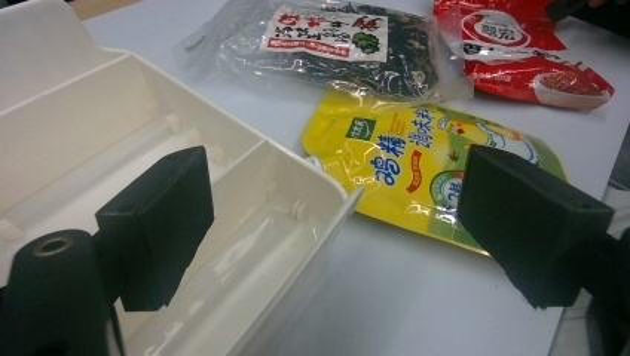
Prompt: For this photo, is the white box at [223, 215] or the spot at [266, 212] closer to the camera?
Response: white box at [223, 215]

